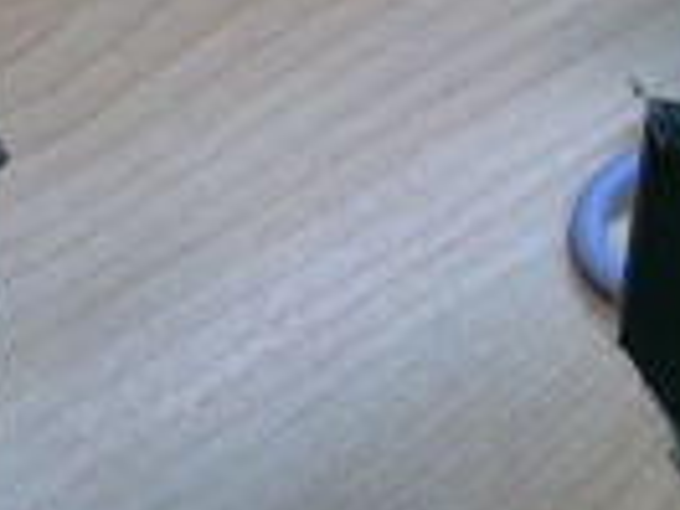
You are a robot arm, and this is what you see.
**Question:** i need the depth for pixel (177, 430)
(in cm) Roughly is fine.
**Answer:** I'd say 15 cm.

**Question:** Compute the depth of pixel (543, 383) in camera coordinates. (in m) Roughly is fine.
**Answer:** About 0.15 m from the camera.

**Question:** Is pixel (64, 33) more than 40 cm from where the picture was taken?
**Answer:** no

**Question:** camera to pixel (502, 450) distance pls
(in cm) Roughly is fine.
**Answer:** It's about 15 cm away.

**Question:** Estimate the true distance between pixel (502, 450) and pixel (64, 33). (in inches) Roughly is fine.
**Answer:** They're about 4 in apart.

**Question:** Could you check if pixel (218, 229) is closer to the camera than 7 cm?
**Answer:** no

